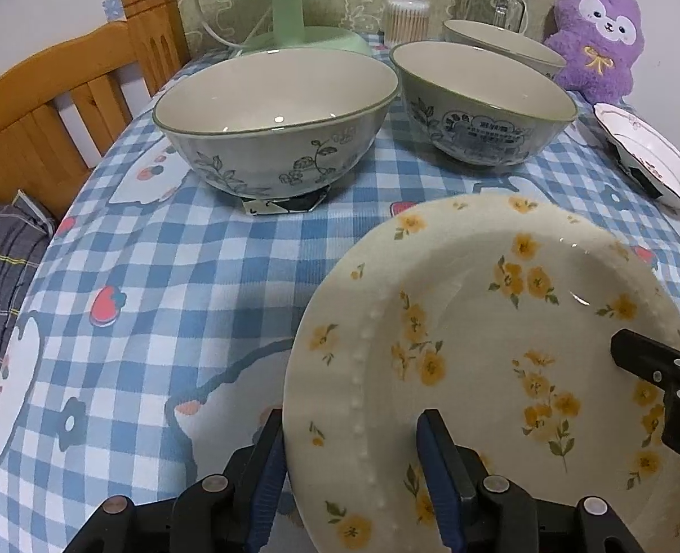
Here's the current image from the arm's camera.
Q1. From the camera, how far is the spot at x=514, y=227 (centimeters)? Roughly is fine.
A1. From the viewpoint of this photo, the spot at x=514, y=227 is 15 cm away.

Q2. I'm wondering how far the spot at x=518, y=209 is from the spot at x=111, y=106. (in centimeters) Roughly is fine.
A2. The distance separating the spot at x=111, y=106 and the spot at x=518, y=209 is roughly 63 cm.

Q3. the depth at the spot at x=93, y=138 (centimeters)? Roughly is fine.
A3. The spot at x=93, y=138 is at a depth of 51 cm.

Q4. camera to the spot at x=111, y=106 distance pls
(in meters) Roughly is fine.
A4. In this image, the depth of the spot at x=111, y=106 is roughly 0.46 m.

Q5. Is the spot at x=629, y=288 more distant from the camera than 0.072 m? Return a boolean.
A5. true

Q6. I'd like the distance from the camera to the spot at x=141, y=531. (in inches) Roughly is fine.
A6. The spot at x=141, y=531 lies at roughly 2 in from the camera.

